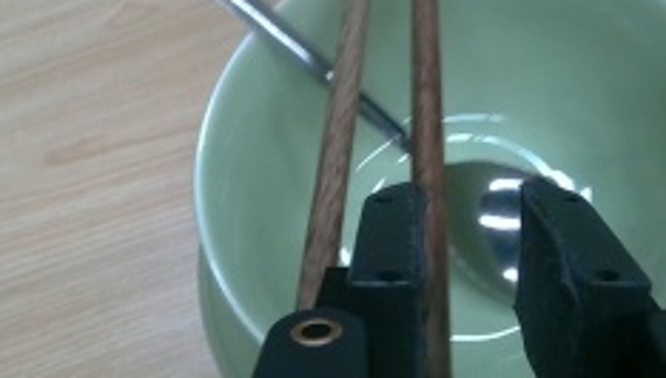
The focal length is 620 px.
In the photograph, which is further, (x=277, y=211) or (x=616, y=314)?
(x=277, y=211)

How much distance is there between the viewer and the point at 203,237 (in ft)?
0.436

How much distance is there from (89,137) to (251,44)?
11.3 centimetres

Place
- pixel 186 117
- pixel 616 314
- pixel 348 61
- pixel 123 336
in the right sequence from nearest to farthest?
1. pixel 616 314
2. pixel 348 61
3. pixel 123 336
4. pixel 186 117

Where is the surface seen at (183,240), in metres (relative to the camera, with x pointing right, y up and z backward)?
(-0.049, -0.017, -0.214)

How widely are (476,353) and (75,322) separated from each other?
0.128 meters

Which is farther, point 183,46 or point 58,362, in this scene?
point 183,46

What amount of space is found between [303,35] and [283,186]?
0.040 meters

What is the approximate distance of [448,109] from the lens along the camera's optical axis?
192 millimetres

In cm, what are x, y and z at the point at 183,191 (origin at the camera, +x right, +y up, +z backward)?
(-5.1, -0.1, -22.2)

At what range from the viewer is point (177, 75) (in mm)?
246

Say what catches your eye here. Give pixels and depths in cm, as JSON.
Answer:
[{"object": "green bowl", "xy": [658, 115], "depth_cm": 14.7}]

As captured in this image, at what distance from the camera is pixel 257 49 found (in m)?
0.155

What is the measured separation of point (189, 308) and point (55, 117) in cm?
9.9

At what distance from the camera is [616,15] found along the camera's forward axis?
149mm

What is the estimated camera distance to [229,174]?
14.7cm

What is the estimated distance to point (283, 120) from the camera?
167mm

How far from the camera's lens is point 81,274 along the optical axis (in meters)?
0.216
